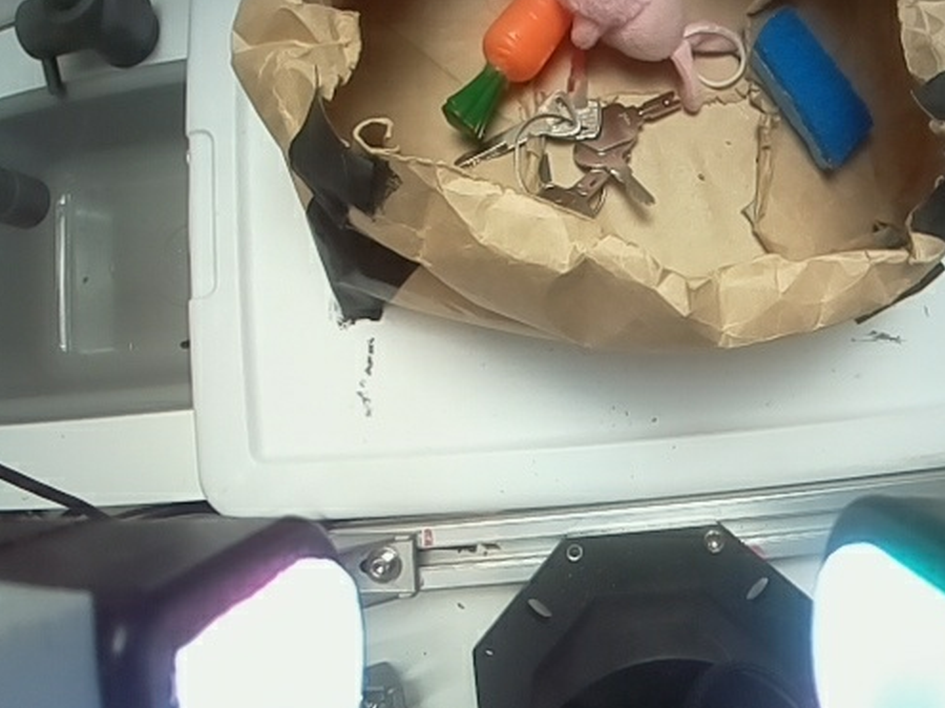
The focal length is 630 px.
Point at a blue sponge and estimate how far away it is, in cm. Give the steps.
Pixel: (814, 84)
Edge pixels: (759, 20), (855, 153)
Span in pixels = sqrt((855 - 759)^2 + (153 - 20)^2) = 164 px
Actual span ≈ 7.4 cm
Distance = focal length * actual span / span in pixels = 630 * 7.4 / 164 = 28.4 cm
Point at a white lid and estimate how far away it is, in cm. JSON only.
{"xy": [619, 403], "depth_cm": 28.7}
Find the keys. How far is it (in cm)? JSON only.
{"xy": [571, 144], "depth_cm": 29.8}
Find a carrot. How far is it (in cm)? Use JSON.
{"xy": [514, 39], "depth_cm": 27.7}
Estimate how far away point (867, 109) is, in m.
0.28
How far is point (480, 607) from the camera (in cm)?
29.0
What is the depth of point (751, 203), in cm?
29.5
